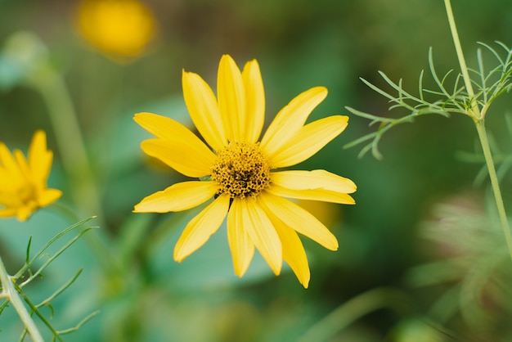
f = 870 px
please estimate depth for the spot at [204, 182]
approximately 21.4 centimetres

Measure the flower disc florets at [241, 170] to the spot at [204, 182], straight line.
approximately 1.0 centimetres

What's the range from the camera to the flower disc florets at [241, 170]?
approximately 21.6 centimetres

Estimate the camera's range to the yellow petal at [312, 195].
approximately 20.5 centimetres

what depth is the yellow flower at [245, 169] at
approximately 21.7 centimetres

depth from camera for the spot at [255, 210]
approximately 21.3 centimetres

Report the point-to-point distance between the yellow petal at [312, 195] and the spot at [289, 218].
approximately 0.8 centimetres

